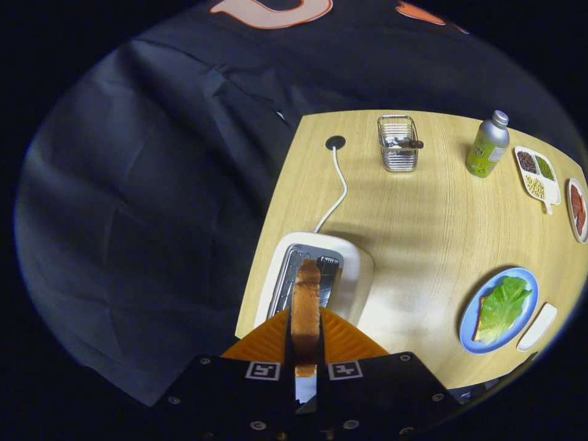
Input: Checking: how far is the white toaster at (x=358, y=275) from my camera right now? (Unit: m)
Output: 0.221 m
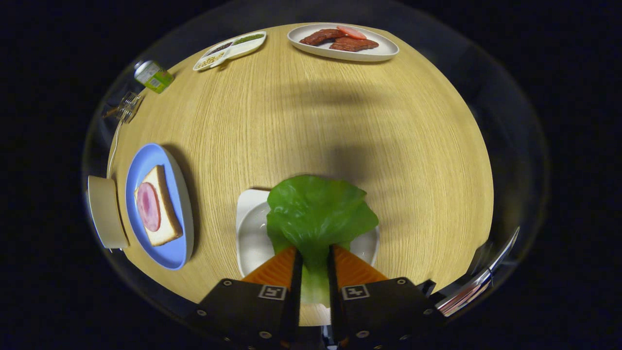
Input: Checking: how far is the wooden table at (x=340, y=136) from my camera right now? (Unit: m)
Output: 0.159 m
